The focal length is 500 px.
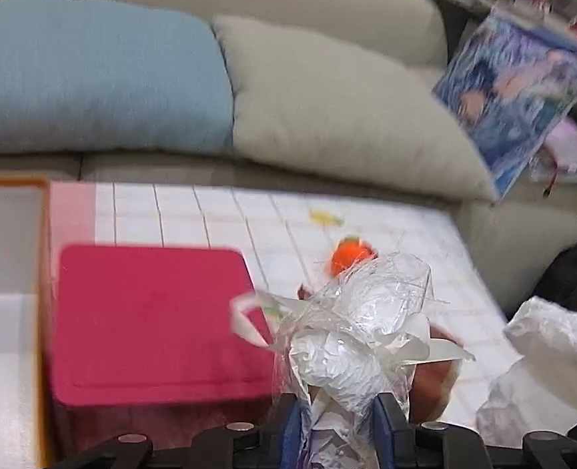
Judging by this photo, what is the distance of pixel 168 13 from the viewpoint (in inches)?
31.14

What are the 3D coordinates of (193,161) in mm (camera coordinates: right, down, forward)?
(-128, -98, 653)

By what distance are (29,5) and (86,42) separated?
7.23 inches

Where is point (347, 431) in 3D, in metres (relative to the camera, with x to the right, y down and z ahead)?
(0.016, 0.054, 0.130)

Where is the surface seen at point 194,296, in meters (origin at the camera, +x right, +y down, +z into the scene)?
(-0.054, 0.034, 0.278)

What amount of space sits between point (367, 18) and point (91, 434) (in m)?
1.338

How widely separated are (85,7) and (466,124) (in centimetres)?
73.2

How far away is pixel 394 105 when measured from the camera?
0.760 metres

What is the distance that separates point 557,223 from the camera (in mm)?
956

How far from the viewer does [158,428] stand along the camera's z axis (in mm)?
237

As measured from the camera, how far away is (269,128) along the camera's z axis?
62.9cm

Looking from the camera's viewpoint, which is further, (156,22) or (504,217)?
(504,217)

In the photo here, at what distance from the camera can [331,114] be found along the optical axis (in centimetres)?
66.7

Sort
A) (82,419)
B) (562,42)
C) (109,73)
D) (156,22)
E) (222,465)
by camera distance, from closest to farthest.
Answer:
(222,465), (82,419), (109,73), (156,22), (562,42)

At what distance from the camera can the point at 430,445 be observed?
96 millimetres

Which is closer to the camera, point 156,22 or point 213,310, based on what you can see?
point 213,310

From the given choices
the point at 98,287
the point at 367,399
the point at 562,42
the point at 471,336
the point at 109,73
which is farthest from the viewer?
the point at 562,42

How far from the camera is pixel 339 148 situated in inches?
26.02

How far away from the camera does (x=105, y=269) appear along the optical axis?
0.274m

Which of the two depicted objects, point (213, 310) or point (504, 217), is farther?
point (504, 217)

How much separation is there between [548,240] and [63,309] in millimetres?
961

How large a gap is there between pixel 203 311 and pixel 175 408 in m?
0.058

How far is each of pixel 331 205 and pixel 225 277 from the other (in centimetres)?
37.5
